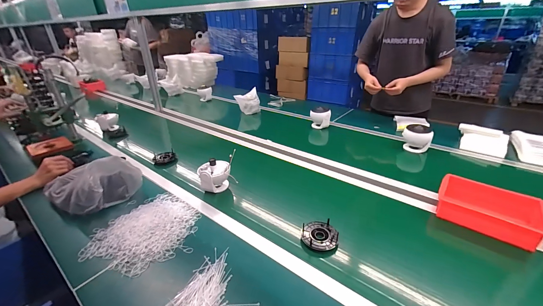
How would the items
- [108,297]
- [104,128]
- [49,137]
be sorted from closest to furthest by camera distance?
[108,297], [49,137], [104,128]

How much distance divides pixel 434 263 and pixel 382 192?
30.8cm

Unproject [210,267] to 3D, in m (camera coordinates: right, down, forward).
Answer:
(-0.152, 0.283, 0.607)

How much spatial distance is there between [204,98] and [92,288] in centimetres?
165.8

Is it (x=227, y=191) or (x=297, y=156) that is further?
(x=297, y=156)

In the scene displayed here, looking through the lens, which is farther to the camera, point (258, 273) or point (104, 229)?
point (104, 229)

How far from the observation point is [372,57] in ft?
4.913

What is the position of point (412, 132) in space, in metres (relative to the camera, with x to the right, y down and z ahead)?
(0.629, -0.092, 1.089)

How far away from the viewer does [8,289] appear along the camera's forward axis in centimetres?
89.2

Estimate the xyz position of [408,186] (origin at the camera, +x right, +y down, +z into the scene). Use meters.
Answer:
(0.479, 0.117, 0.853)

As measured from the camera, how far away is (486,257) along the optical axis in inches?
30.48

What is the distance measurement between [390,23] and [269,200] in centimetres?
119.2

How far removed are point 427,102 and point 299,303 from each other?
1.384m

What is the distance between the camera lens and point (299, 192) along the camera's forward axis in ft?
3.505

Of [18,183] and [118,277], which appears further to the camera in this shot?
[18,183]

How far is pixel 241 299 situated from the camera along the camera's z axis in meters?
0.538

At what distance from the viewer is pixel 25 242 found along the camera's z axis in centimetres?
87.9

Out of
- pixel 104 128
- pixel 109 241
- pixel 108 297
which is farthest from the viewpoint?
pixel 104 128

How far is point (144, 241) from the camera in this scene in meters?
0.676

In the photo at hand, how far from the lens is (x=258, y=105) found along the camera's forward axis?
5.550ft

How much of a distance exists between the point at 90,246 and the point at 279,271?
52.1 centimetres

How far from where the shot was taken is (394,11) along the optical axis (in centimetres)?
136.1

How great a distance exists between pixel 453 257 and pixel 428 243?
80mm
